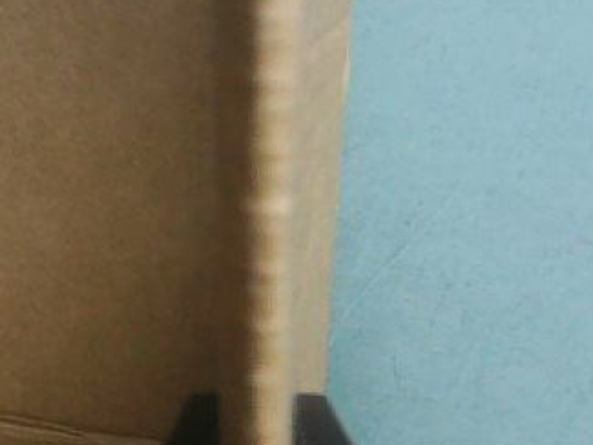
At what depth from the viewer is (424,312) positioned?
0.340 meters

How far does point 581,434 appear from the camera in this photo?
337 millimetres

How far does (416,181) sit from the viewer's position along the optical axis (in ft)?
1.142

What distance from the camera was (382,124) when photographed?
1.150 ft

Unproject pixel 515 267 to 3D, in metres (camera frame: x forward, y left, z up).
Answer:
(0.345, -0.082, -0.017)

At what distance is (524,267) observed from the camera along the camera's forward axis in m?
0.346

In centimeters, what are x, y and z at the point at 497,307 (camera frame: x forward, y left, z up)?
(34.2, -7.5, -3.2)

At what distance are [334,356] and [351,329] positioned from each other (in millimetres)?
12

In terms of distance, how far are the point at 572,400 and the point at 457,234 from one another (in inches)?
2.88

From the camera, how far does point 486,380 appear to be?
1.108ft

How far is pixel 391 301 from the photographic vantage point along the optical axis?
1.115 feet

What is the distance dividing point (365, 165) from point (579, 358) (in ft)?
0.349

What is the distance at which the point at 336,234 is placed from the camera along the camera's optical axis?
0.341 m

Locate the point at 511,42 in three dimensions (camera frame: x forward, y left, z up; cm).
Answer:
(36.1, -8.4, 7.1)

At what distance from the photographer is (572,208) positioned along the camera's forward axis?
351 millimetres
